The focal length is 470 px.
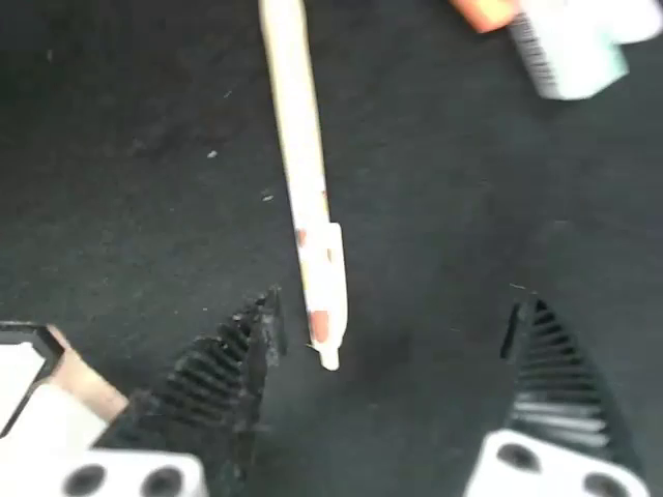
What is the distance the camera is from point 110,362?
7.01 inches

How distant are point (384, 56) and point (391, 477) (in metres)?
0.184

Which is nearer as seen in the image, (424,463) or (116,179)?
(116,179)

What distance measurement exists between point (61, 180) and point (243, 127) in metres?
0.062

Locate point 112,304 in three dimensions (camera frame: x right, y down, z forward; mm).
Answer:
(-77, 23, 171)

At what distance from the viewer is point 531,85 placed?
6.83 inches

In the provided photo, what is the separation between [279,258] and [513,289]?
0.101m

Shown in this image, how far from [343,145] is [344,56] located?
2.9cm

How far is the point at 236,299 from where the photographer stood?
17.9cm

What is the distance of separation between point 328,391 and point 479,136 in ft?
0.393

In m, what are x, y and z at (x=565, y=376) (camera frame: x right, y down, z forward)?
(0.046, 0.026, 0.091)

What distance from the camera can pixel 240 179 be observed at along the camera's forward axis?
16.5 cm

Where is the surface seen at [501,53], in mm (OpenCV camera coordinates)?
(63, -67, 168)

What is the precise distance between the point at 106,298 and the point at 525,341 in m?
0.140

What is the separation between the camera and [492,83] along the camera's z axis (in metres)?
0.171

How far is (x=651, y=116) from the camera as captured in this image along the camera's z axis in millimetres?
187

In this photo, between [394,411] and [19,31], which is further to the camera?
[394,411]

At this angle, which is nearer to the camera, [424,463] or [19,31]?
[19,31]

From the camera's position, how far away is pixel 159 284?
172 millimetres

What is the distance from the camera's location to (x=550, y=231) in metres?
0.195

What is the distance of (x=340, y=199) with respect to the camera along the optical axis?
0.174 metres
